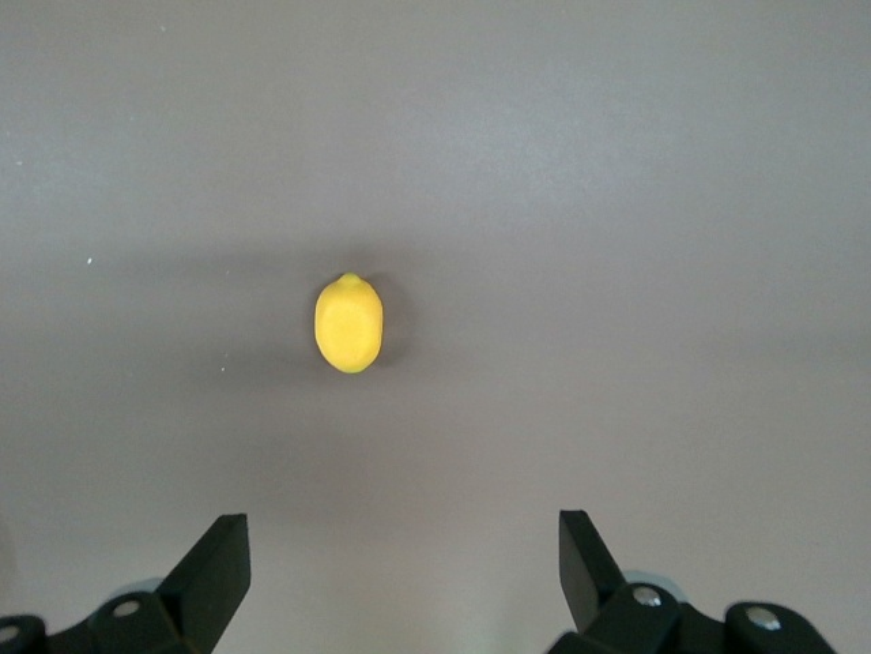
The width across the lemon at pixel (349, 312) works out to 0.06 m.
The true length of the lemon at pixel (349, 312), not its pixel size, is 0.09 m.
